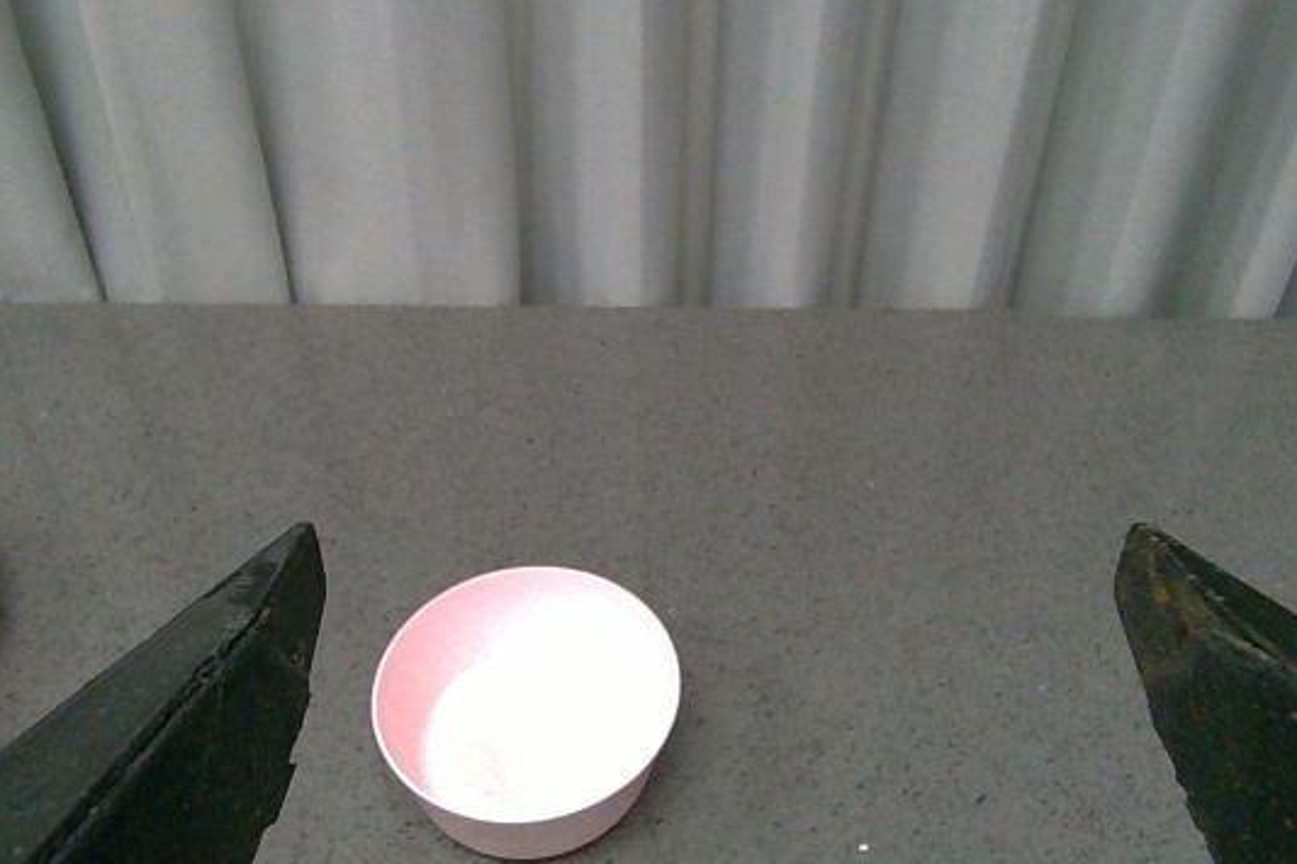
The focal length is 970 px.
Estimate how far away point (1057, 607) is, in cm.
48.0
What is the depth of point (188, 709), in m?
0.074
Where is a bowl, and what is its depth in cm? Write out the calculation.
Position in the image: (526, 711)
Edges: (455, 838), (588, 573)
Size in pixels = √((588 - 455)² + (838 - 573)²) = 297 px
True size ≈ 12.2 cm
Depth = focal length × true size / size in pixels = 970 × 12.2 / 297 = 39.8 cm
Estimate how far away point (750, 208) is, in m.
0.735
